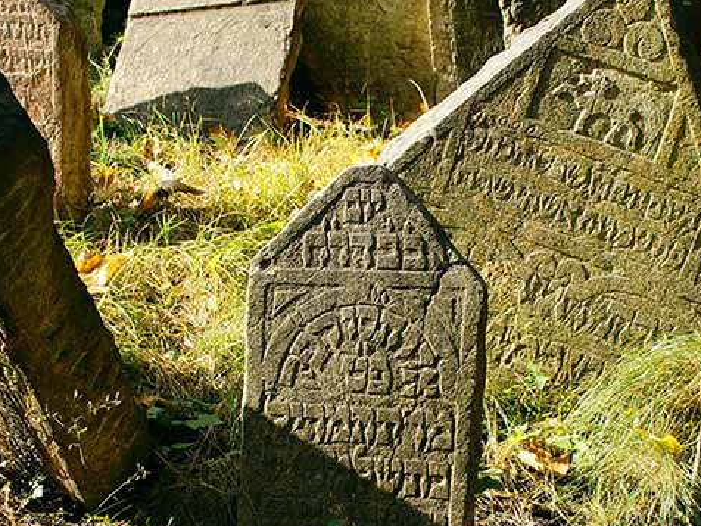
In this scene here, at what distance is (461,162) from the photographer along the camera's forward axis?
479 cm

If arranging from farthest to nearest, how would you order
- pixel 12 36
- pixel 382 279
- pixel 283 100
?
1. pixel 283 100
2. pixel 12 36
3. pixel 382 279

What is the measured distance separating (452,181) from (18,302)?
167 centimetres

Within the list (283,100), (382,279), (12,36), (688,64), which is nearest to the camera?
(382,279)

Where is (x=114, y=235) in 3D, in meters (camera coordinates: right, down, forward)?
(-0.88, -0.10, 5.59)

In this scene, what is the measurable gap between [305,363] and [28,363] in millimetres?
696

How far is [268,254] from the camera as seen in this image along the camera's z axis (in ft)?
12.5

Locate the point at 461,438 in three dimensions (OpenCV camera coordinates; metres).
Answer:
(0.28, 0.45, 3.78)

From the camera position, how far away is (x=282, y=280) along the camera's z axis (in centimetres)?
382

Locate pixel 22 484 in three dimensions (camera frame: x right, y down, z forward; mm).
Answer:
(-924, 623, 4202)

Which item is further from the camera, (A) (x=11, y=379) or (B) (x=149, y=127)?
(B) (x=149, y=127)

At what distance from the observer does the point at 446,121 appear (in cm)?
477

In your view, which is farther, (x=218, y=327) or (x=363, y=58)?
(x=363, y=58)

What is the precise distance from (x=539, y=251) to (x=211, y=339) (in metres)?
1.10

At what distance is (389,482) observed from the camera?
385 cm

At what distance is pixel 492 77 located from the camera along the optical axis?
4.76m

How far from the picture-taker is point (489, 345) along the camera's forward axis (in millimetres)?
4796

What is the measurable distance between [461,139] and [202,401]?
1.17 meters

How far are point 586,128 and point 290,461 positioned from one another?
5.12 feet

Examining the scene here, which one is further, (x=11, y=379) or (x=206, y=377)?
(x=206, y=377)

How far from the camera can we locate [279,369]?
3.87m

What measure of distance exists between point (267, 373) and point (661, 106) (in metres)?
1.66

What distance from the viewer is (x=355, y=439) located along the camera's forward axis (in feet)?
12.6
